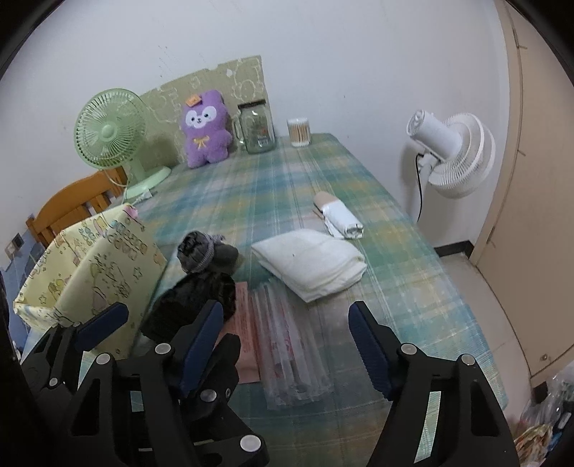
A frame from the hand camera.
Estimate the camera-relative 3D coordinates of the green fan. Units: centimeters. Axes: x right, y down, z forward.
(-40.2, -27.4, 36.7)
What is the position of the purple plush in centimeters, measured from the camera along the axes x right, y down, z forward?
(-20.0, -27.9, 50.3)
